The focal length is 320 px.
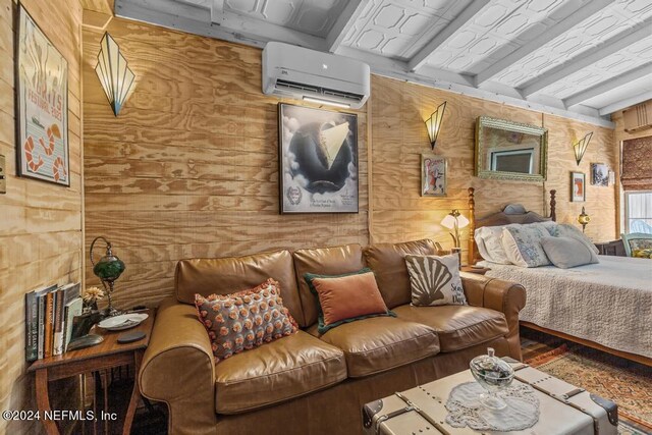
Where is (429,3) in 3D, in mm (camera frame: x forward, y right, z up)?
(2328, 754, 1559)

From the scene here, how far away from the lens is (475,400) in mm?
1204

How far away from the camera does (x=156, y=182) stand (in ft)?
7.10

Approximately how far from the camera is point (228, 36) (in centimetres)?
238

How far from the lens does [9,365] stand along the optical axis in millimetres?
1169

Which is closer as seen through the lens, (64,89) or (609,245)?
(64,89)

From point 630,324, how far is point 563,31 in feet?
7.65

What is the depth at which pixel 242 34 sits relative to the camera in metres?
2.42

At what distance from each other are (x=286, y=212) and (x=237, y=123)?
76cm

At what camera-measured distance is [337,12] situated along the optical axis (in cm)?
240

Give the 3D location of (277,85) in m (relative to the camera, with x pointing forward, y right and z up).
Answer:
(2.38, -0.36, 0.99)

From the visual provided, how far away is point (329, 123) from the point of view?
8.86 ft

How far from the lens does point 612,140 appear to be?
4805 millimetres

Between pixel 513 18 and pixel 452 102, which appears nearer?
pixel 513 18

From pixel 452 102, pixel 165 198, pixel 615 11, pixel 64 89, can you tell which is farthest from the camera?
pixel 452 102

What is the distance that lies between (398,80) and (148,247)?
8.52 ft

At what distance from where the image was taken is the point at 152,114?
85.0 inches

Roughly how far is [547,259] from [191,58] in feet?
11.6

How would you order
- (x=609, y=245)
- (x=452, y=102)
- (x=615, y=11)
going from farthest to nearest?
(x=609, y=245), (x=452, y=102), (x=615, y=11)

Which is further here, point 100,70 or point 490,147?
point 490,147

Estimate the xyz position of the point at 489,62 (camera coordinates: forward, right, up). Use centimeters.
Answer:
(324, 166, 157)

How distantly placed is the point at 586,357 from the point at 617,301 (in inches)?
22.9

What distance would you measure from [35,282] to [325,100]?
211cm
